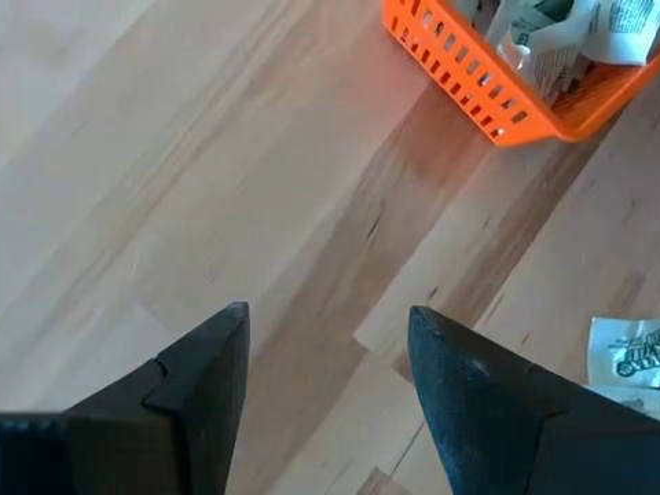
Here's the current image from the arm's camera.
### Toward which side of the frame must the stray packet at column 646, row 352 be moved to get to the orange bin at column 443, row 41? Say left or right.
left

### Toward the orange bin at column 443, row 41, does the stray packet need to move up or down in the image?
up

### do the fingertips overshoot the stray packet when the gripper goes 0.1 meters forward? (yes/no)
Yes

### Would going 0.06 meters forward leave the gripper's fingertips short of the orange bin at column 443, row 41? (yes/no)
Yes

